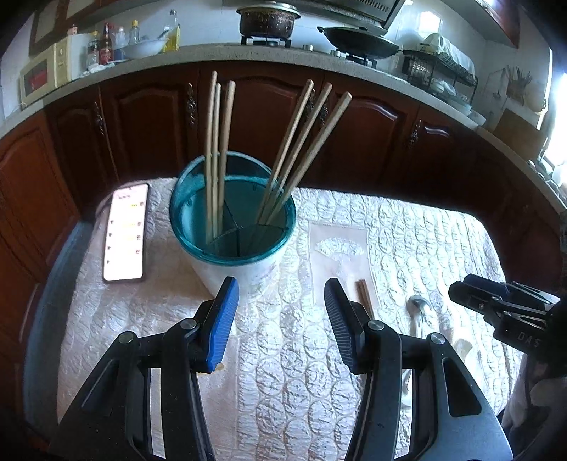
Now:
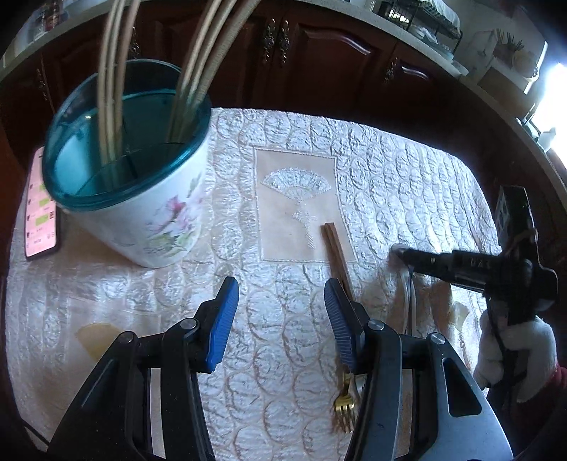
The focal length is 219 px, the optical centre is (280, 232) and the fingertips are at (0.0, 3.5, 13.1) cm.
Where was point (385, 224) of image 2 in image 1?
[403, 280]
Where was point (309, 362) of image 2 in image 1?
[343, 375]
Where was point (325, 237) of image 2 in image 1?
[358, 290]
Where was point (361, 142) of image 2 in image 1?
[388, 215]
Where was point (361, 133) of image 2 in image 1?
[388, 207]
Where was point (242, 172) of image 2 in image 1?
[300, 239]
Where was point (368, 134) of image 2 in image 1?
[393, 208]
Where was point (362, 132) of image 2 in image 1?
[389, 206]
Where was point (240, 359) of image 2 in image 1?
[296, 370]
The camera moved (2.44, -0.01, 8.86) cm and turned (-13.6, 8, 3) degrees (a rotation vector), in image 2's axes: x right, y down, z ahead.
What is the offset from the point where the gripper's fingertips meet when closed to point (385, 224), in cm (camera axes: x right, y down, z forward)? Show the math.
Match in image 1: (403, 280)
Lens distortion: too large to triangulate
Estimated depth: about 25.1 cm
Right of the camera: about 13.1 cm
Down from the camera: about -0.9 cm
Offset = (right, down, depth) - fingertips = (13.1, -0.9, 25.1) - (0.0, 3.5, 13.1) = (13.1, -4.4, 12.0) cm
Would closing now pinch that exact spot? no
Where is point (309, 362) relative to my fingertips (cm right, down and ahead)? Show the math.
Match in image 1: (343, 375)
Lens distortion: too large to triangulate
Estimated depth: about 15.5 cm
Right of the camera: about 2.4 cm
Down from the camera: about 10.7 cm
Offset = (right, down, depth) - fingertips = (2.4, 10.7, 15.5) - (0.0, 3.5, 13.1) = (2.4, 7.2, 2.4) cm
Would closing now pinch that exact spot? no
